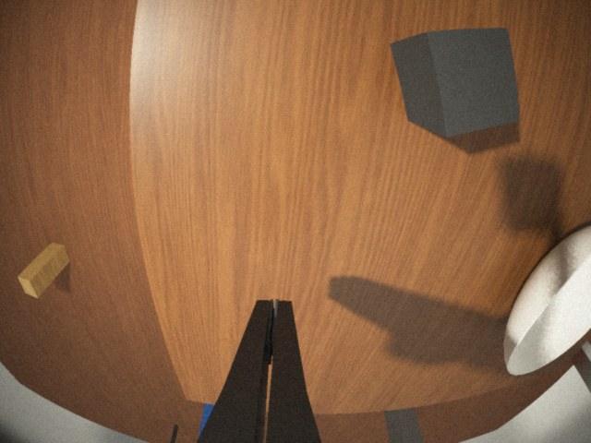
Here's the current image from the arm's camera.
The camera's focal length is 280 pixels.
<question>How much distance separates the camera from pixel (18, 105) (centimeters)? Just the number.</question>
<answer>69.6</answer>
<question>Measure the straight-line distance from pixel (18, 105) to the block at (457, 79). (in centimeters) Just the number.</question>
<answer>149.0</answer>
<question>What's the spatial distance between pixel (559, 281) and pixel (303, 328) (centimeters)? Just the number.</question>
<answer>19.0</answer>
